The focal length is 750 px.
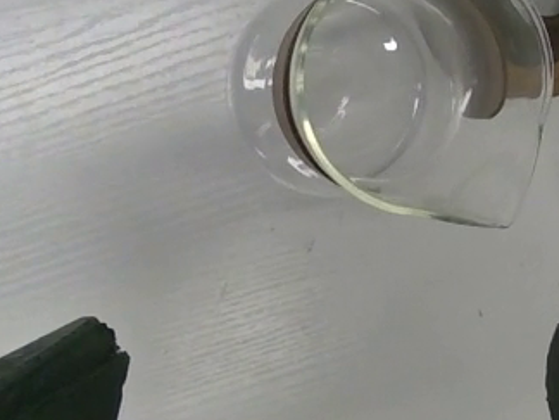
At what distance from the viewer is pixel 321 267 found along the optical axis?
339mm

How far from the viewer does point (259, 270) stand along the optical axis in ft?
1.101

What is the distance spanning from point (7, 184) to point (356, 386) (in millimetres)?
176

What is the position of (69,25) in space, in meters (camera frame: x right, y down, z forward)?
(-0.083, -0.073, 0.313)

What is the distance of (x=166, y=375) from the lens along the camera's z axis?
33.6 cm

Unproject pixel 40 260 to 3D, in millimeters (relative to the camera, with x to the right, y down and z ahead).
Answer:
(-99, 21, 323)

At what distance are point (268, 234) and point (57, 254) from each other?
8.9 centimetres

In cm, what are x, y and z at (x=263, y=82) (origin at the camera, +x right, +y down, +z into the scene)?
(-0.6, -5.3, 31.9)

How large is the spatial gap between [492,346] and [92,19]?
23.2cm

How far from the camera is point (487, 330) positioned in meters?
0.354

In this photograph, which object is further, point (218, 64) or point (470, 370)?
point (470, 370)

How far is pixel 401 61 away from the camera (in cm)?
31.7

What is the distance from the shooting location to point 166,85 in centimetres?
32.0

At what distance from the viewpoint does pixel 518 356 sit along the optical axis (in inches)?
14.11

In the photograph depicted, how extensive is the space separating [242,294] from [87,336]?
0.202 m

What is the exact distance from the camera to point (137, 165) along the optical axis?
32.3 centimetres

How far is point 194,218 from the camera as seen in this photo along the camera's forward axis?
329 mm

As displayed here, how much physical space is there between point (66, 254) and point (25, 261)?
17 mm

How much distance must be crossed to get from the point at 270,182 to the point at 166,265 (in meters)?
0.057
